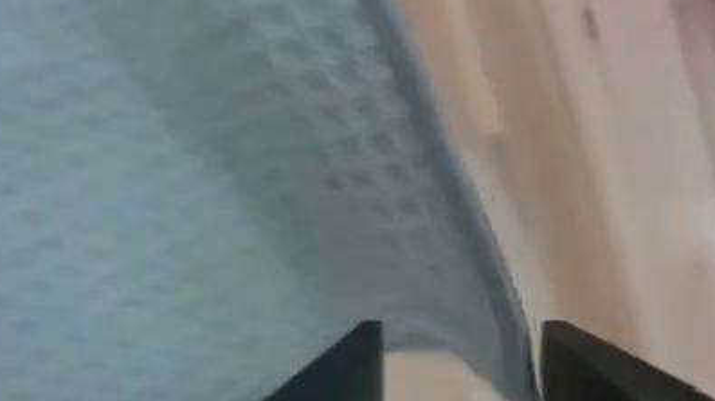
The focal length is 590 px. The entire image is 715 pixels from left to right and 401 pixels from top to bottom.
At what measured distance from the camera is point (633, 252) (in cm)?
22.4

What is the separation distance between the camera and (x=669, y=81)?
9.53 inches

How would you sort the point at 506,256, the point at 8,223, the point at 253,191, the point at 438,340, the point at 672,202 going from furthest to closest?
the point at 672,202 → the point at 506,256 → the point at 438,340 → the point at 253,191 → the point at 8,223

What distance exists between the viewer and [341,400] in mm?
71

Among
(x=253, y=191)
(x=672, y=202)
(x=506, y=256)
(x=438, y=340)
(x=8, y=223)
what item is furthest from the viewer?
(x=672, y=202)

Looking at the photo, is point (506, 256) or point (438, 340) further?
point (506, 256)

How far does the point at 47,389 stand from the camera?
0.131 meters

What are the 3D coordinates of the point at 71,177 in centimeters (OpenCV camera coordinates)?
(-6.4, -0.5, 13.7)

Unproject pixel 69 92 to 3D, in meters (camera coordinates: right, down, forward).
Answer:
(-0.064, -0.024, 0.139)

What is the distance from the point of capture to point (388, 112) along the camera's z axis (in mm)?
171

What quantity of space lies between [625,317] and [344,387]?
0.593 ft

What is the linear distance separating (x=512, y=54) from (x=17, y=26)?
0.146 metres

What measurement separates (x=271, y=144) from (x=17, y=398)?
3.20 inches

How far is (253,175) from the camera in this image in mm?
154

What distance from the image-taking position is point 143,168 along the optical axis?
144 millimetres

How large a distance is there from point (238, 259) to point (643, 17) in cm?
19.5

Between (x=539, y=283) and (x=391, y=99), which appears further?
(x=539, y=283)

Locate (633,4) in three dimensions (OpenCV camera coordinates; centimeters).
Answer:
(11.3, -8.0, 23.6)

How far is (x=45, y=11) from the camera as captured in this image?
139 mm

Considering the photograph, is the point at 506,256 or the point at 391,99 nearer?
the point at 391,99

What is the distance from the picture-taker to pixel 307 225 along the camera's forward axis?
0.521ft

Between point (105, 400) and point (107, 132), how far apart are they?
0.202 ft

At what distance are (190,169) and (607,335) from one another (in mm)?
163
